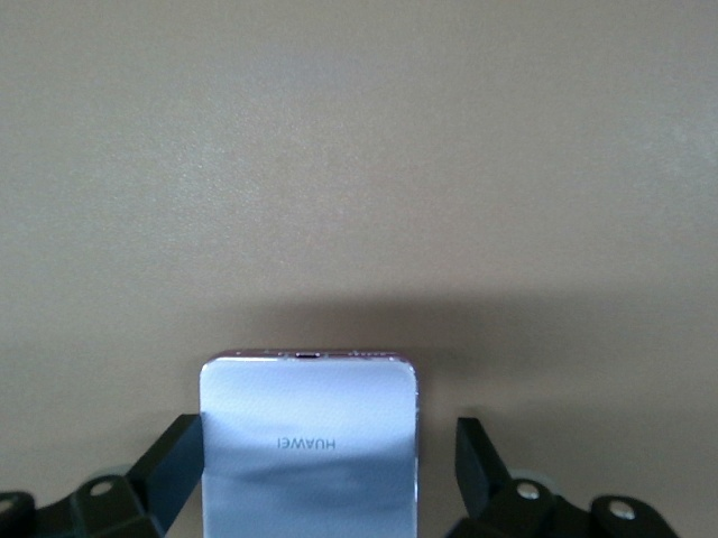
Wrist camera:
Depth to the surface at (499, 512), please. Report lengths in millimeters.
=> Measured from the camera, the surface at (499, 512) is 98 mm away.
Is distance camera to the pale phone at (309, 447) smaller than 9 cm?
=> no
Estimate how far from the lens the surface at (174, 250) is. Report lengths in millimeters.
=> Looking through the camera, the surface at (174, 250) is about 163 mm away.
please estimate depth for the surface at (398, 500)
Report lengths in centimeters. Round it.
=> The surface at (398, 500) has a depth from the camera of 15 cm.
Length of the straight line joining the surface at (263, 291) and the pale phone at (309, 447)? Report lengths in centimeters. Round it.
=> Taking depth into account, the surface at (263, 291) and the pale phone at (309, 447) are 6 cm apart.
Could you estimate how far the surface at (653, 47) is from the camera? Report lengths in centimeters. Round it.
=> The distance from the camera to the surface at (653, 47) is 16 cm.
